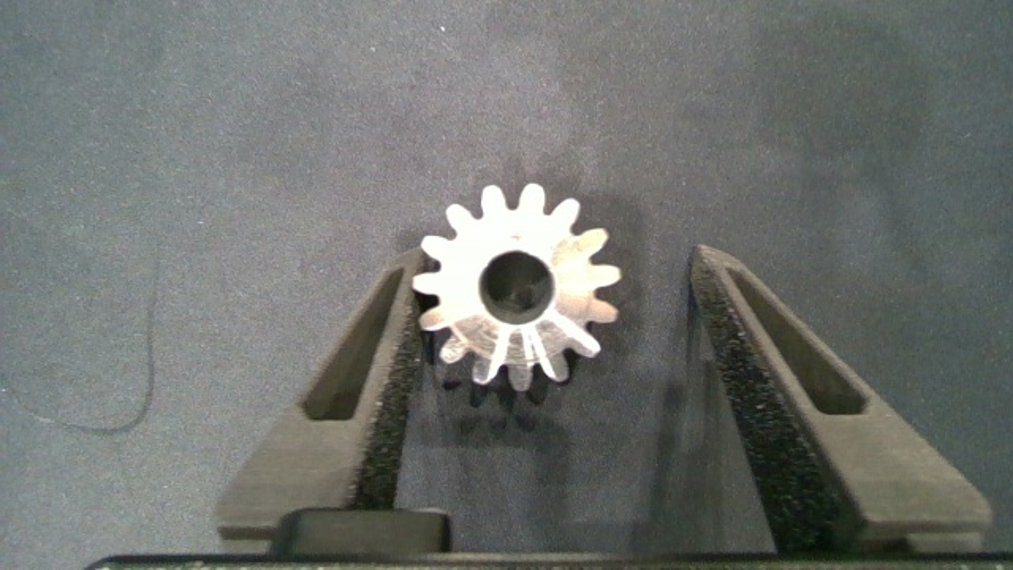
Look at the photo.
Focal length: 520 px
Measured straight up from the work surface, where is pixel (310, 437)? 5.7 cm.
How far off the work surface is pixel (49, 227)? 0.0 cm.
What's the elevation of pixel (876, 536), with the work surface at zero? 6.8 cm.
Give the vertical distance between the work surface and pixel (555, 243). 3.1 cm.
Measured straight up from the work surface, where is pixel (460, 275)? 3.1 cm.
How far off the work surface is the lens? 12.9 cm.
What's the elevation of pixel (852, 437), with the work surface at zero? 5.7 cm.
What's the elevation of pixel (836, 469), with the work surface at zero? 6.2 cm.
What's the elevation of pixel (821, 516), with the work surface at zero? 6.0 cm.
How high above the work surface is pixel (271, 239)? 0.0 cm.
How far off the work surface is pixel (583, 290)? 3.1 cm.
